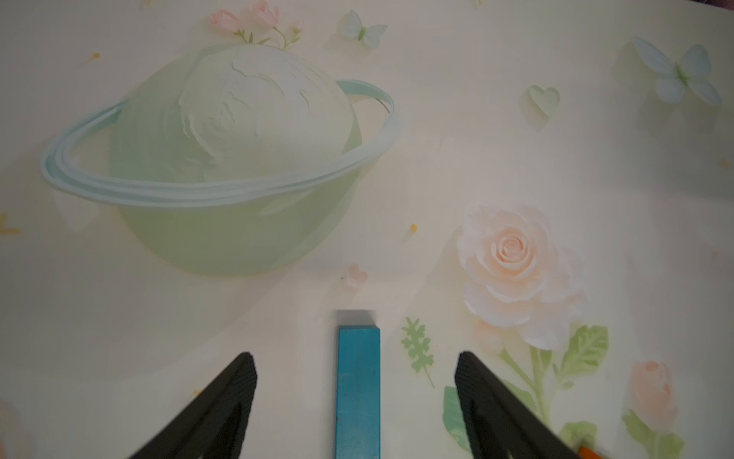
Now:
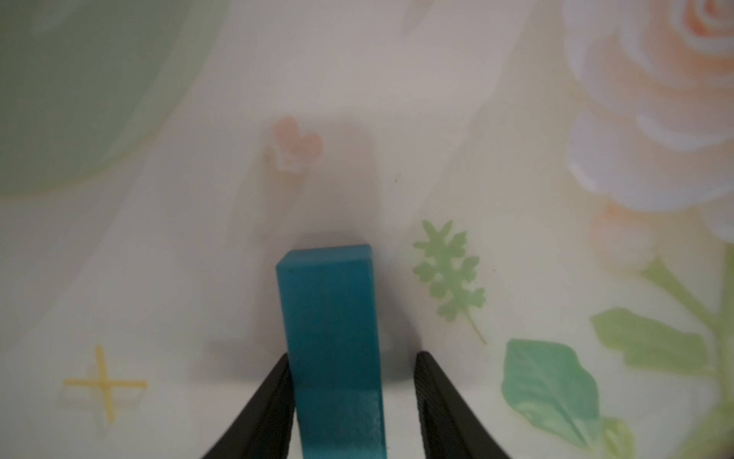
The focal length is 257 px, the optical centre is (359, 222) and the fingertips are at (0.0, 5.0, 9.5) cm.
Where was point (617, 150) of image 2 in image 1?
[482, 298]
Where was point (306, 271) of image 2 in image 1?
[351, 331]
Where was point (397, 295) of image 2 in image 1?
[391, 352]
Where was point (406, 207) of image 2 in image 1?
[398, 310]
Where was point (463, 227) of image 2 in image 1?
[423, 322]
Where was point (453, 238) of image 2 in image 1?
[419, 327]
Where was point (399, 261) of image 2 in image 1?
[394, 336]
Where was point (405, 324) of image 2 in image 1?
[394, 370]
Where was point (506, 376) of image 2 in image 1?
[444, 410]
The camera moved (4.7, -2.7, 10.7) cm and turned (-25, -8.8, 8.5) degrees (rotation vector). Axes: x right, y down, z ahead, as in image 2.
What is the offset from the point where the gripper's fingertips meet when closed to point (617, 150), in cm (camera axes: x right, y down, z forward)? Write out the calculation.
Match in image 1: (482, 298)
Lens distortion: small
With the camera's turn undone = (482, 298) rotated by (25, 8.8, -8.5) degrees = (535, 162)
Disparity in x = 535 − 617 = -82 px
Pixels from centre = 535 − 359 = 176 px
Depth = (focal length × move right − pixels from centre × move ahead) ÷ disparity = (257 × 4.7 − 176 × 10.7) ÷ (-82) = (1207.9 − 1883.2) ÷ (-82) = -675.3 ÷ (-82) = 8.2 cm
Right of the camera = (x − centre x) × depth ÷ focal length = (617 − 359) × 8.2 ÷ 257 = 8.2 cm
Down from the camera = (y − centre y) × depth ÷ focal length = (150 − 222) × 8.2 ÷ 257 = -2.3 cm
Offset = (right, down, depth) − fingertips = (8.2, -2.3, 8.2) − (0.0, 5.0, 9.5) = (8.2, -7.3, -1.3) cm
Between the fingers? no
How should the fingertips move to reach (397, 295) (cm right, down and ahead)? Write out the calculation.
Match in image 1: (391, 352)
Lens distortion: small, but non-square pixels can throw off triangulation
Depth ≈ 9.2 cm
Right of the camera ≈ 1.4 cm
Down from the camera ≈ 2.4 cm
Offset = (right, down, depth) − fingertips = (1.4, 2.4, 9.2) − (0.0, 5.0, 9.5) = (1.4, -2.6, -0.3) cm
Between the fingers? no
